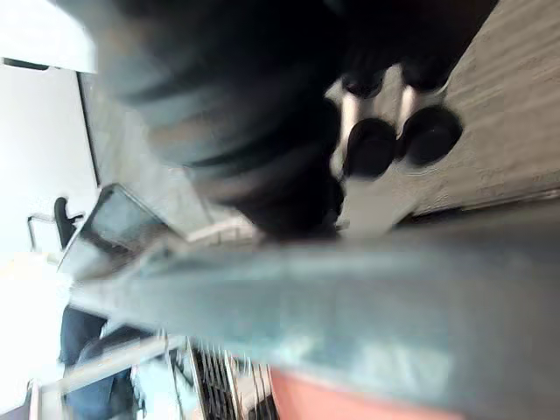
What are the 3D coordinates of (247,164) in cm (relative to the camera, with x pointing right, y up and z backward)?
(-0.7, 1.4, -6.7)

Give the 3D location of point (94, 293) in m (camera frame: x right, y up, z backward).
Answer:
(-0.096, -0.039, -0.142)

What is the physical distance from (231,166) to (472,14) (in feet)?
0.305

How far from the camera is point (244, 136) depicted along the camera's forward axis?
0.062 metres

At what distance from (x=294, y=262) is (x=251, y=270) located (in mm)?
14

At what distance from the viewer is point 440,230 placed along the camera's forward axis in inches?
1.75

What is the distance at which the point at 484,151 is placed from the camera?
17.02 inches

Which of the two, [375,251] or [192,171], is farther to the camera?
[192,171]

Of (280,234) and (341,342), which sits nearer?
(341,342)

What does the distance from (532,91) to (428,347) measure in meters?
0.542

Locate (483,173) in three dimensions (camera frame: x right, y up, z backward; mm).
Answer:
(348, 78, -438)

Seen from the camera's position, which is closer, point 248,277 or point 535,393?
point 535,393

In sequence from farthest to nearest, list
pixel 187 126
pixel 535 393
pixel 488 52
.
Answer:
pixel 488 52
pixel 187 126
pixel 535 393

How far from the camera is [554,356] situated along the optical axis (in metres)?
0.033

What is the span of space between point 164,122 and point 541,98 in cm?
55.2

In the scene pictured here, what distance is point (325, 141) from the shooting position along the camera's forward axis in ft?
0.229

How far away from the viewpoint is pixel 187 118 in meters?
0.061

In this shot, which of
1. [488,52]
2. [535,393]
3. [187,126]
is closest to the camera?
[535,393]

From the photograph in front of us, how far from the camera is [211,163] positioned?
69 mm

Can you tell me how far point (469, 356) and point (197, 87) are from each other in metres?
0.066

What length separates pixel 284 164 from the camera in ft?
0.221

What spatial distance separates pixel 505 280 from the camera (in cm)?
3.9
